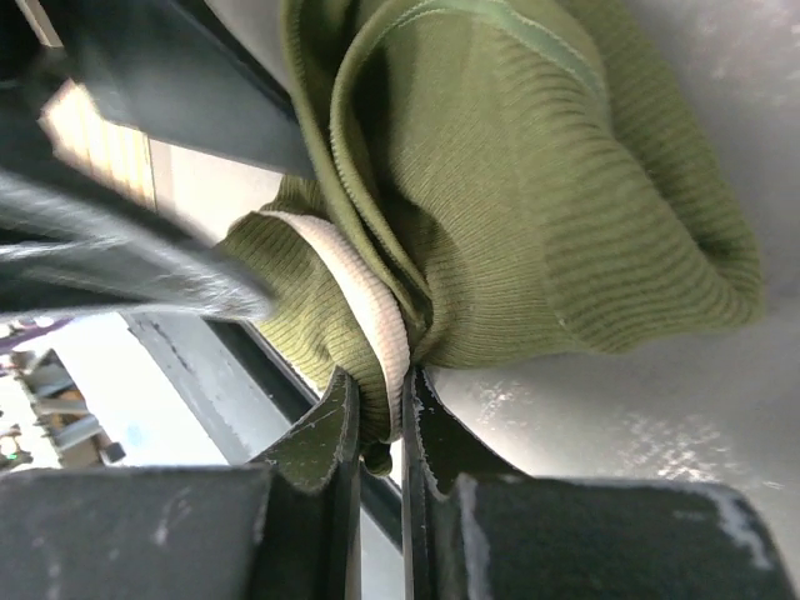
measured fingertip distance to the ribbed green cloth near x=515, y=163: 8.1 cm
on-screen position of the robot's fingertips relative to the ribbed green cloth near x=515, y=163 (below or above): below
